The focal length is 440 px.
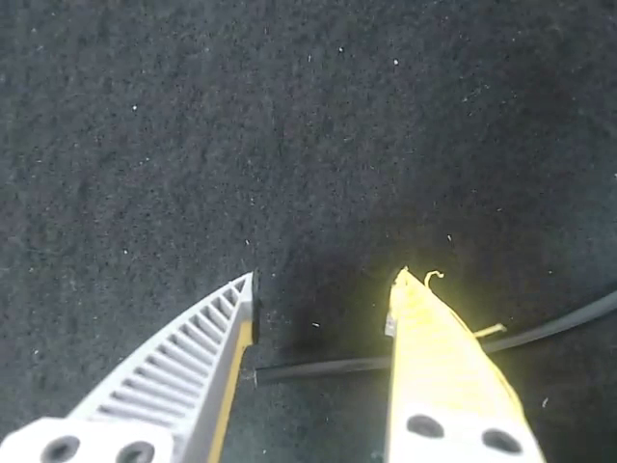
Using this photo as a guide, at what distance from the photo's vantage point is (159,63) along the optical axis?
155mm

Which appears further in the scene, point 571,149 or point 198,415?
point 571,149

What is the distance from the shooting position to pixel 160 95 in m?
0.153

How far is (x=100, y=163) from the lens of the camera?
0.152 meters

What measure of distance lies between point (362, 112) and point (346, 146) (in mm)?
13

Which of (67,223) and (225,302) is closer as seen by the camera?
(225,302)

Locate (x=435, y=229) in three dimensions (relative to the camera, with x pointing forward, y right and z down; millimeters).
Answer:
(147, 46, 1)

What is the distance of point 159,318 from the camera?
146 mm

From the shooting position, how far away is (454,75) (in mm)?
152

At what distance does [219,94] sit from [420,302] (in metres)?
0.099

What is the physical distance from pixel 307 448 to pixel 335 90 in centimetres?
11.9

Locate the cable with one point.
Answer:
(323, 367)

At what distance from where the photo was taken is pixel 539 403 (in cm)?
14.0

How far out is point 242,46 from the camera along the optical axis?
15.4cm

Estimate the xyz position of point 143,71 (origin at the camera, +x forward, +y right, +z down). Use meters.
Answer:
(0.154, -0.054, -0.054)

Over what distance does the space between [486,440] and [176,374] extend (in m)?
0.056

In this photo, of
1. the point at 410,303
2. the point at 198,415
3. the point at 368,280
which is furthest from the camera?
the point at 368,280

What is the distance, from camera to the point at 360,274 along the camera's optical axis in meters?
0.146
